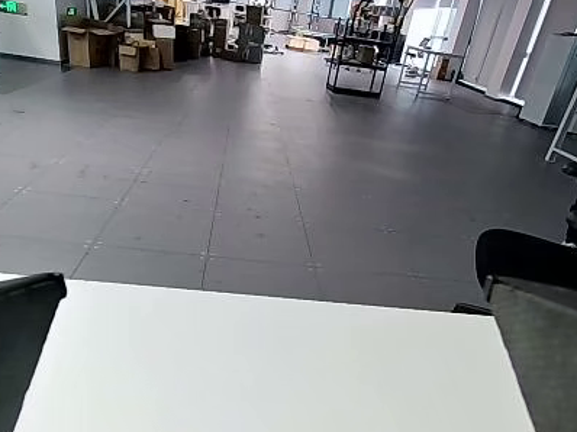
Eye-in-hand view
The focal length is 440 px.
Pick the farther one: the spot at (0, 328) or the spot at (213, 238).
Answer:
The spot at (213, 238)
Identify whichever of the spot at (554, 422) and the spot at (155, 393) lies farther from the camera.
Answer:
The spot at (155, 393)
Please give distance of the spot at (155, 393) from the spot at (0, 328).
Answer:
Approximately 27.8 cm
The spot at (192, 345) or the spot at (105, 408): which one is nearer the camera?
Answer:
The spot at (105, 408)
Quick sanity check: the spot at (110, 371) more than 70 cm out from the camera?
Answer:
No
